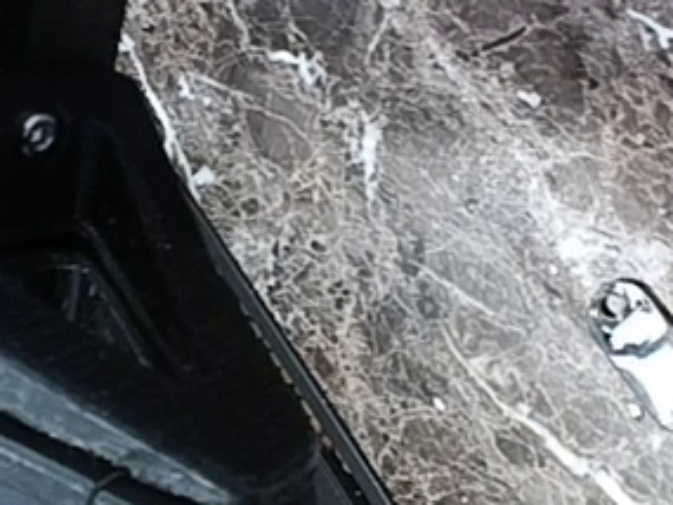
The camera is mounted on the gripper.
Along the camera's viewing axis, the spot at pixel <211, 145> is 339 millimeters out.
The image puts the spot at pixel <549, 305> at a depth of 238 millimeters.
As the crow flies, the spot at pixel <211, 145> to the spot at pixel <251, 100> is 32 millimeters.
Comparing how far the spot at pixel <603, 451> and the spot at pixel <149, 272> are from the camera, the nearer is the spot at pixel <149, 272>.
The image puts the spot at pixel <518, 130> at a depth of 241 millimeters.
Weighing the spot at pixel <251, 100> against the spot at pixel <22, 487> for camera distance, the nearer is the spot at pixel <22, 487>.
